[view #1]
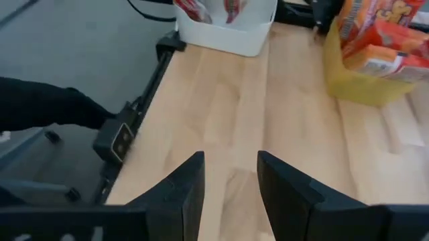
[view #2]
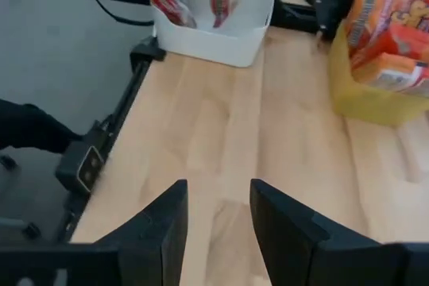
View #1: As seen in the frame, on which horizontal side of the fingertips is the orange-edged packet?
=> Right.
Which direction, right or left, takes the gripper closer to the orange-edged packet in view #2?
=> Right.
